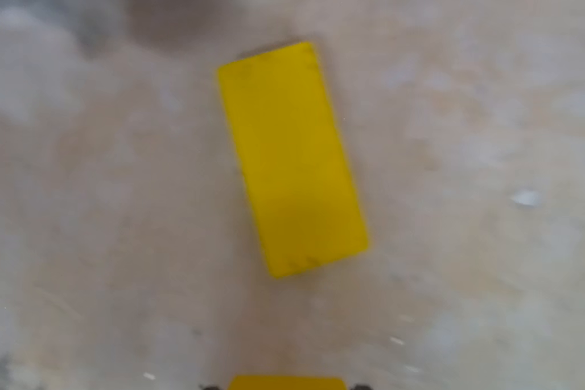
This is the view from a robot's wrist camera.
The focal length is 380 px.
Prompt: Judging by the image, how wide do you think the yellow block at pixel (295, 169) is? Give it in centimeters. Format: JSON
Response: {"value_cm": 3.0}

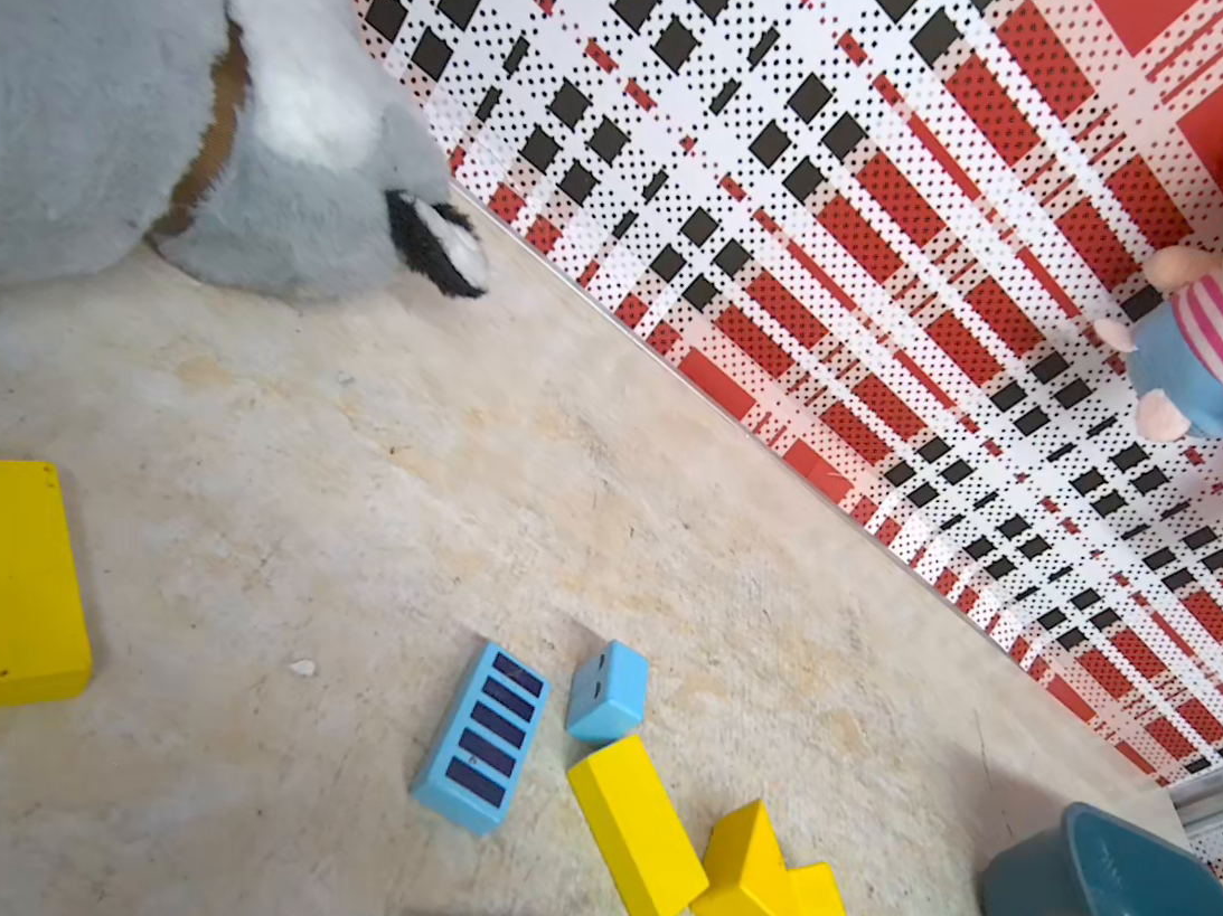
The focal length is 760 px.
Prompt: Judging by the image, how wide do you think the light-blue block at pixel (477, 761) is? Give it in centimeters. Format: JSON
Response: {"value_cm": 3.0}

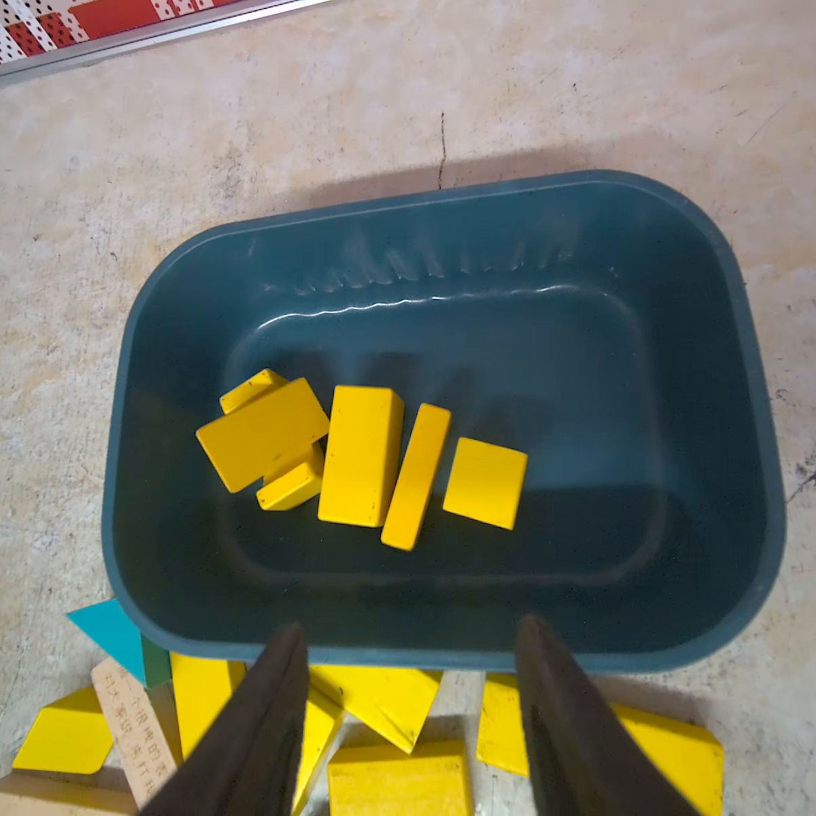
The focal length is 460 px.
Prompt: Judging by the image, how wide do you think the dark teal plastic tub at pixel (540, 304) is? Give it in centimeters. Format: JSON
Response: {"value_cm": 16.5}

